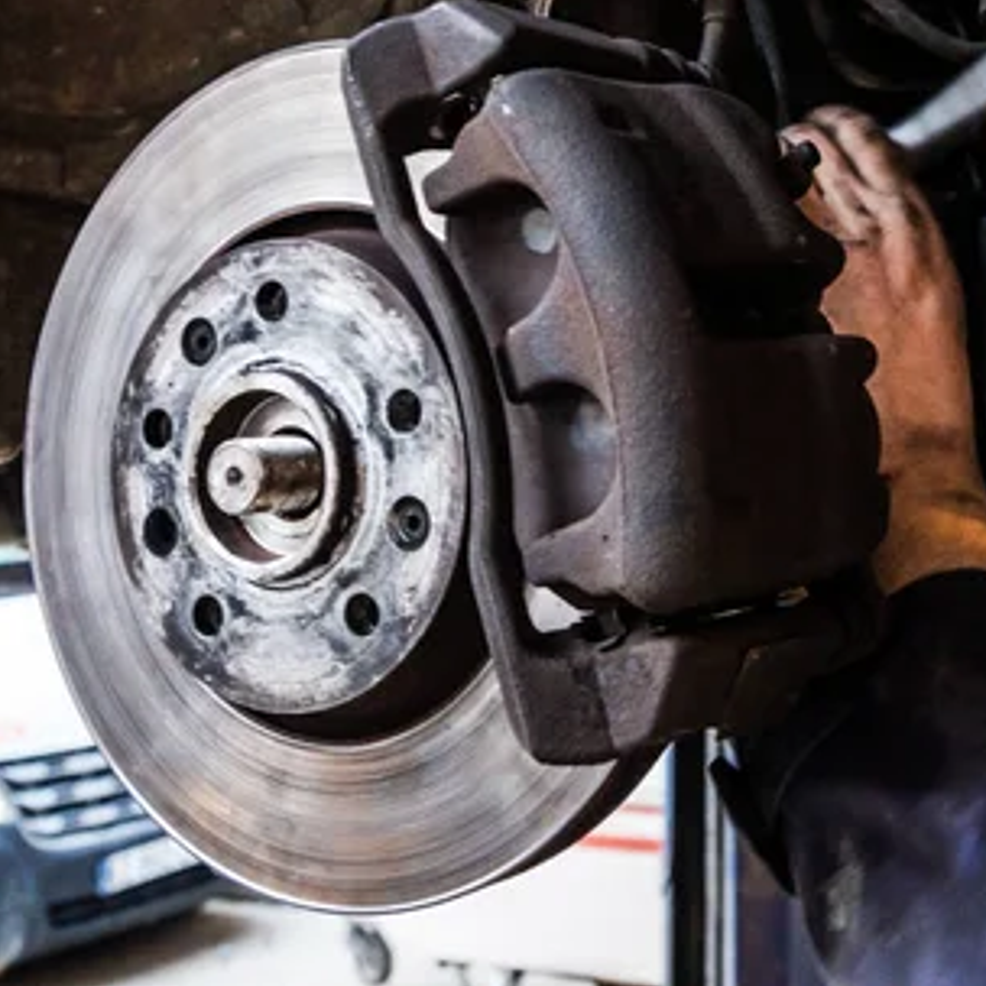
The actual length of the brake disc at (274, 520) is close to 28.6 cm.
